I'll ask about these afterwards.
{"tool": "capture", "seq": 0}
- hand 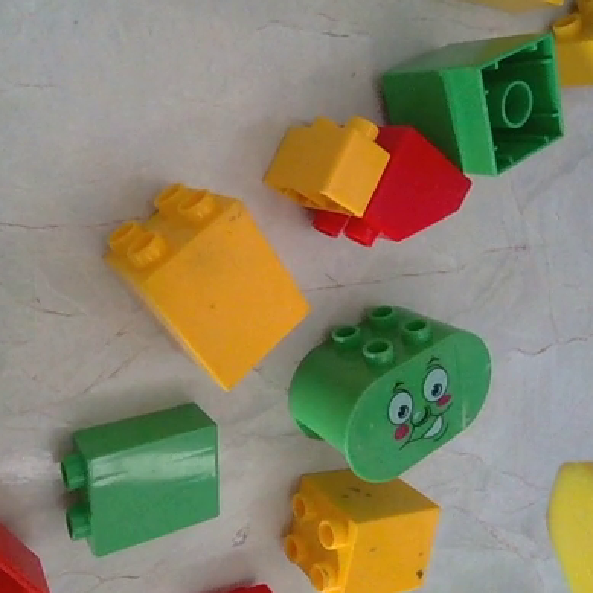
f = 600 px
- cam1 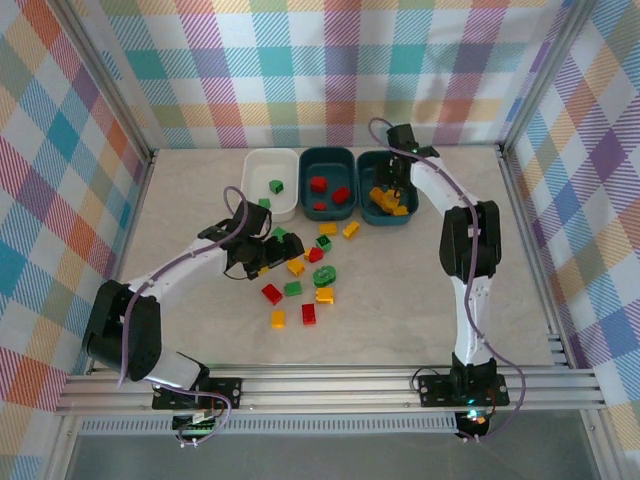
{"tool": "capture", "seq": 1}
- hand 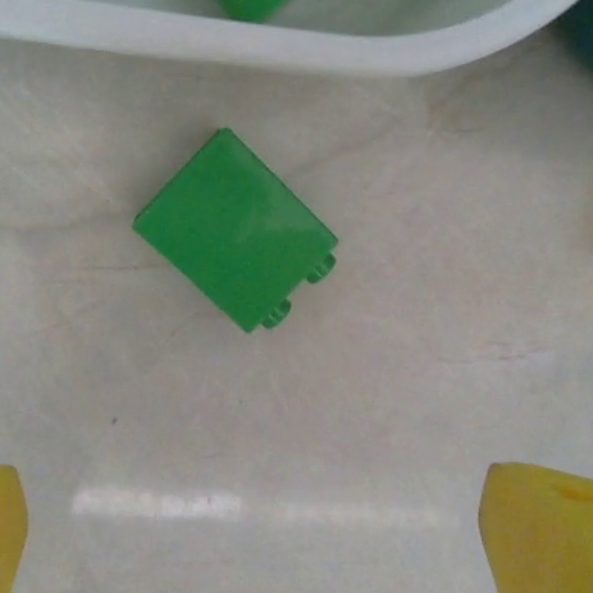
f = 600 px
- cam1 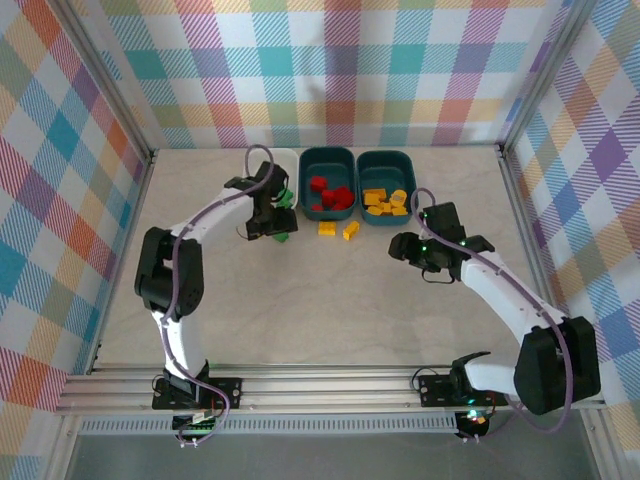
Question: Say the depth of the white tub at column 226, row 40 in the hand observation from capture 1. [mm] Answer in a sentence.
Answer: It's about 82mm away.

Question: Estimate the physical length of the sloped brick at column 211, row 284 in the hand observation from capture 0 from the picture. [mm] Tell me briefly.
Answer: Somewhere around 48mm.

